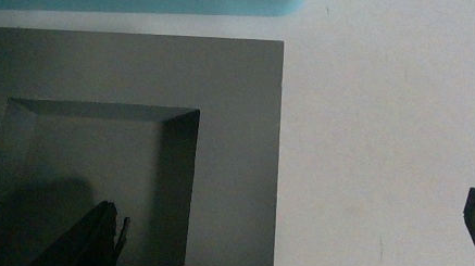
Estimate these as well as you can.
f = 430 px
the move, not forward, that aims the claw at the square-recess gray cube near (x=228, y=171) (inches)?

left by 0.4, up by 0.1

